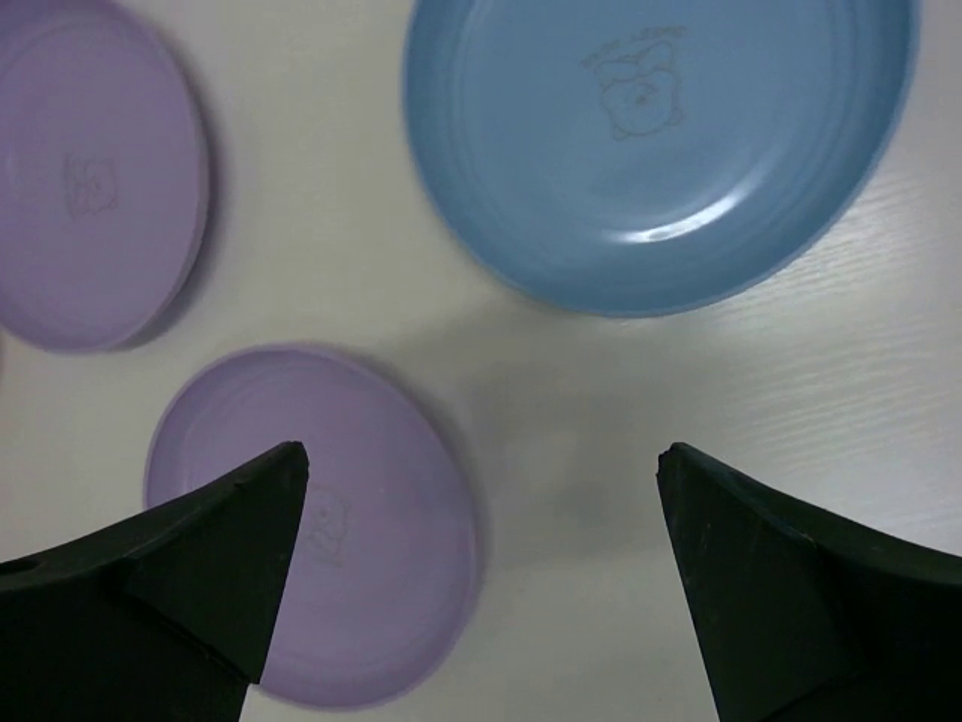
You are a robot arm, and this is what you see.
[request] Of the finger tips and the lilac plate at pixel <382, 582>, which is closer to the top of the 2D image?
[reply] the finger tips
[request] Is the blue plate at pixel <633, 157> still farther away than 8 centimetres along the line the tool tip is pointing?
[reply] yes
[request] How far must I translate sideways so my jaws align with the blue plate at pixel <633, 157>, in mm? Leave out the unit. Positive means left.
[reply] -67
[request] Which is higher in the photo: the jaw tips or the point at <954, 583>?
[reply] the jaw tips
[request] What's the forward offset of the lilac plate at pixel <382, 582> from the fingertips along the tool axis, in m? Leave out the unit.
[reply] 0.043
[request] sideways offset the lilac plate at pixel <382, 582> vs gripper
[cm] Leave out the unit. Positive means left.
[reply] 5.7
